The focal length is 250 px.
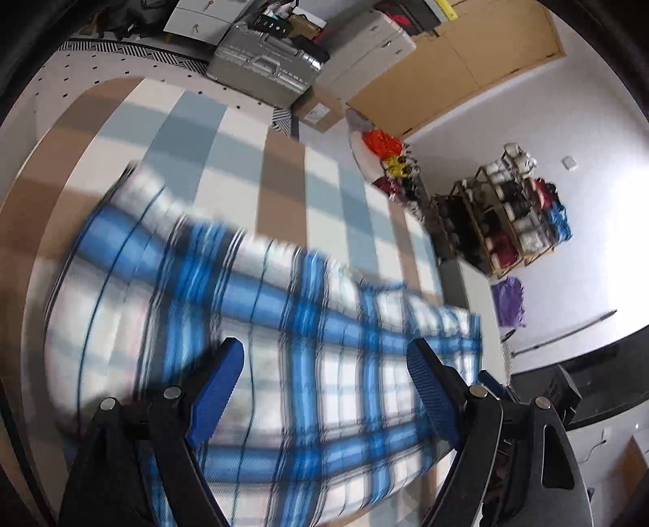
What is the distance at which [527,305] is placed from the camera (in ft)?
3.53

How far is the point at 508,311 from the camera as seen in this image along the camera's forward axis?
97.8cm

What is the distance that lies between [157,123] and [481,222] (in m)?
1.46

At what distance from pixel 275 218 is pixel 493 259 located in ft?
4.13

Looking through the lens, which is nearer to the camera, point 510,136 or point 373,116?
point 510,136

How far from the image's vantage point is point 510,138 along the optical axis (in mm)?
1229

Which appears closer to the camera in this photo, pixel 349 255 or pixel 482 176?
pixel 349 255

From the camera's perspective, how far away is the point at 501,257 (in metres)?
1.06

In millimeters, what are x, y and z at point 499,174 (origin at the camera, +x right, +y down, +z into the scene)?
(984, -576, 1055)

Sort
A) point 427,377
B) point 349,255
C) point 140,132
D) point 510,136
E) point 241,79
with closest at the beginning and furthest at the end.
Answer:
1. point 427,377
2. point 140,132
3. point 349,255
4. point 241,79
5. point 510,136

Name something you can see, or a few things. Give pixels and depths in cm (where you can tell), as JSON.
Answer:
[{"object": "large blue-and-white plaid cloth", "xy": [284, 324]}, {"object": "shelf rack", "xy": [515, 215], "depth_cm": 99.7}]

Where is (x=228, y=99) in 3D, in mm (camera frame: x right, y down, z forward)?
(-414, -765, 808)

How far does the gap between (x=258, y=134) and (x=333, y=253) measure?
6.84 inches

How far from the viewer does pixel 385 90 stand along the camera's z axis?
1.44m

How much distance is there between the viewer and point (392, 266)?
36.2 centimetres

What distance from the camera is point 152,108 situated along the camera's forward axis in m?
0.17

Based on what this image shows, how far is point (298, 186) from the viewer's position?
0.907 ft

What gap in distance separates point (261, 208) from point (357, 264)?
135mm
